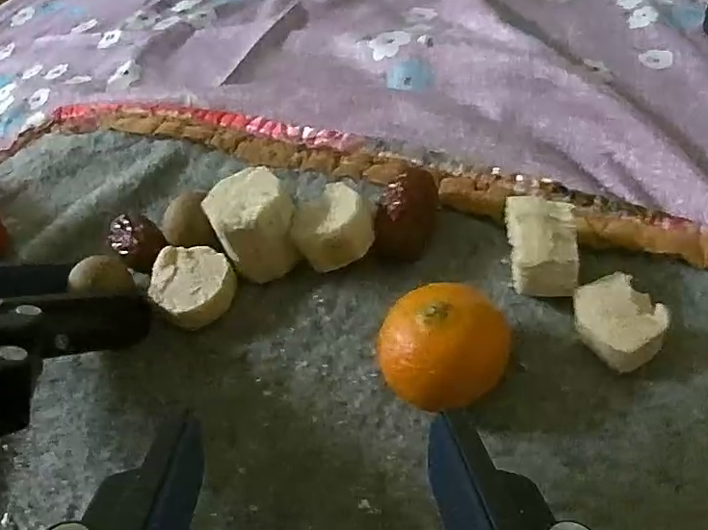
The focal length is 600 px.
Prompt: To set a sponge in the same half of the image as the pale cut fruit chunk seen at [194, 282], should the robot put it in the left or right half?
Response: left

Prompt: Which way should I push the orange seen at [445, 343] to get it farther from the pale cut fruit chunk: right or left, from the camera's view?
Response: right

